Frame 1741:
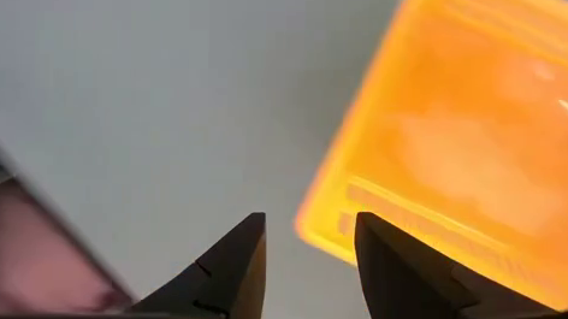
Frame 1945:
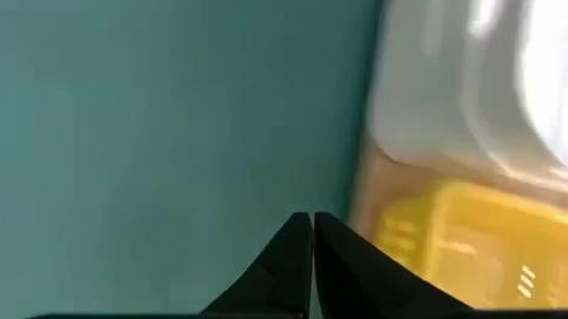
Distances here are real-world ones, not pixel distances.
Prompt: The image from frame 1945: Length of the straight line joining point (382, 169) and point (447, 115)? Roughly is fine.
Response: About 46 mm apart.

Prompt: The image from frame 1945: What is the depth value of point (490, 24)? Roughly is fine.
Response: 154 mm from the camera.

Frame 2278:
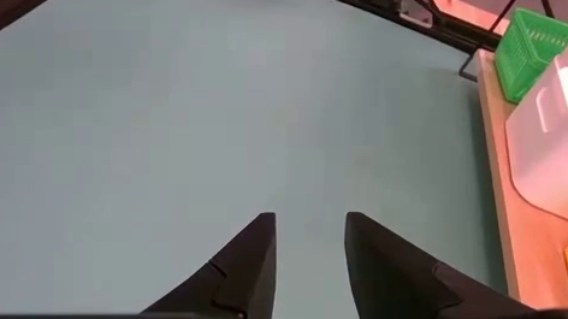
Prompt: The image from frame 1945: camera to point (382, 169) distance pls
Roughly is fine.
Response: Maybe 206 mm.

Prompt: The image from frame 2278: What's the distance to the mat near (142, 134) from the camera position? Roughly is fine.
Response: 346 mm.

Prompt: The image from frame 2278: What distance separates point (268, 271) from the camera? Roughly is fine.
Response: 82 mm from the camera.

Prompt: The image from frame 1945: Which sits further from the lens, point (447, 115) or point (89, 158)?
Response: My answer is point (89, 158).

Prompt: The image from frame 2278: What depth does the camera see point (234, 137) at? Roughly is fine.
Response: Roughly 369 mm.

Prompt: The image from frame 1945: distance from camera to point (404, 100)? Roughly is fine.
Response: I'd say 195 mm.

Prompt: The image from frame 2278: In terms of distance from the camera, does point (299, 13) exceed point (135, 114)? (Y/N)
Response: Y

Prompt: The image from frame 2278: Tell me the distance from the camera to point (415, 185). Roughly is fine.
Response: Roughly 389 mm.

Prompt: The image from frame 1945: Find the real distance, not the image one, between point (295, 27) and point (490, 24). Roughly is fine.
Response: Around 118 mm, point to point.

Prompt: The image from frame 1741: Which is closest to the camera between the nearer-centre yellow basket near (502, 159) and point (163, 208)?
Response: the nearer-centre yellow basket near (502, 159)

